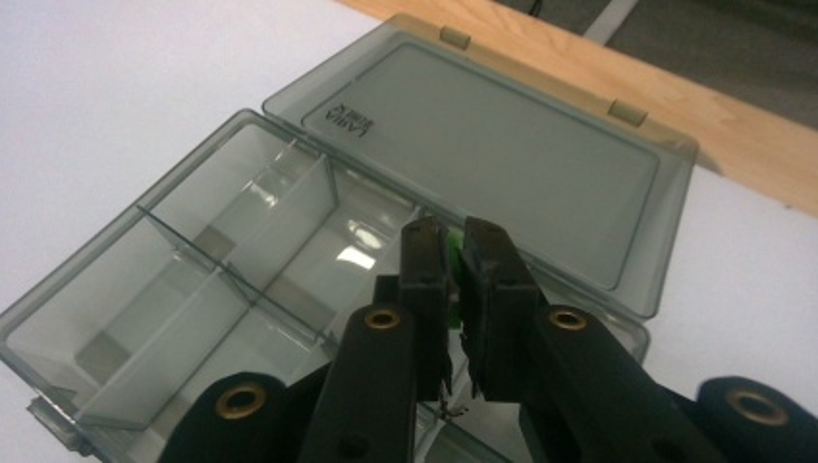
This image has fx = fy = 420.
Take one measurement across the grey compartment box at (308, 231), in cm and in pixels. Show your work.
Real size ~ 31.5 cm
Endpoints: (31, 289), (696, 151)
Apparent size = sqrt((696 - 31)**2 + (289 - 151)**2) = 679 px
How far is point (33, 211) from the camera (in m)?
0.211
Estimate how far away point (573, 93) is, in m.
0.258
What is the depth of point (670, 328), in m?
0.193
